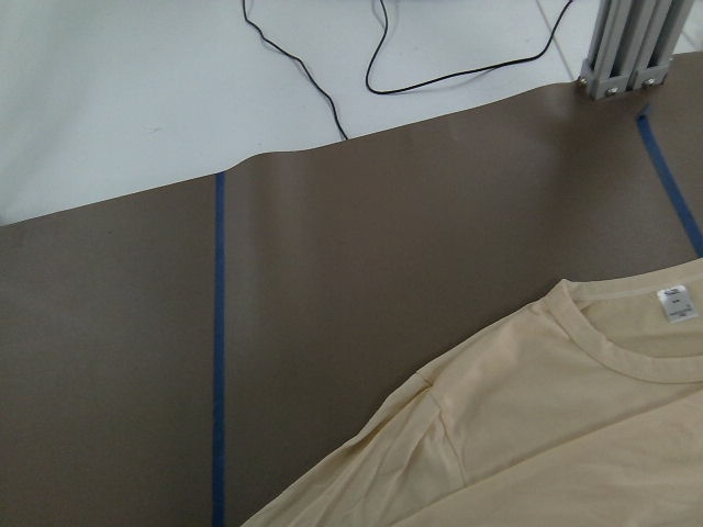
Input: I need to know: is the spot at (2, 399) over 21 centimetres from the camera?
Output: Yes.
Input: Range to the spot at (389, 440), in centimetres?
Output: 37.3
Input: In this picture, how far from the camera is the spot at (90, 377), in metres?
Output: 0.459
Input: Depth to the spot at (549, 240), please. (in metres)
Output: 0.420
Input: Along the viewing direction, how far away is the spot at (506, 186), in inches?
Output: 17.8
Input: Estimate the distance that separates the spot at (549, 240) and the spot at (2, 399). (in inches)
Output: 20.2
